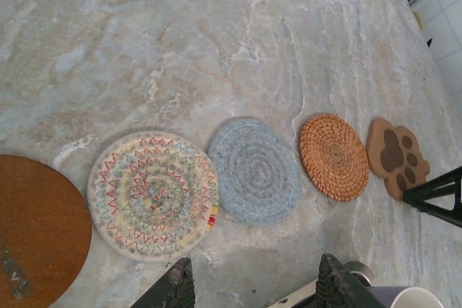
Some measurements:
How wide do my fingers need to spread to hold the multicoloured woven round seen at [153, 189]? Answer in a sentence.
Edge to edge, the multicoloured woven round seen at [153, 189] spans 10.1 cm.
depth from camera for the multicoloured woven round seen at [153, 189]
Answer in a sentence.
The range from the camera to the multicoloured woven round seen at [153, 189] is 25.8 cm.
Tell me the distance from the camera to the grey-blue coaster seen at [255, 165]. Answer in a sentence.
From the viewpoint of this photo, the grey-blue coaster seen at [255, 165] is 31.4 cm away.
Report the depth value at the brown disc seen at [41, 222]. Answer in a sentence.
The brown disc seen at [41, 222] is at a depth of 21.0 cm.
